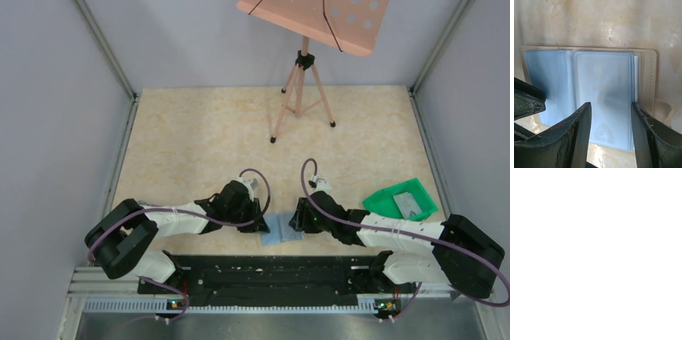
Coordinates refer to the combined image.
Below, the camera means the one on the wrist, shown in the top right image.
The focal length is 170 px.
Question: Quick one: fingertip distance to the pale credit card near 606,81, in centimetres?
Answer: Approximately 2 centimetres.

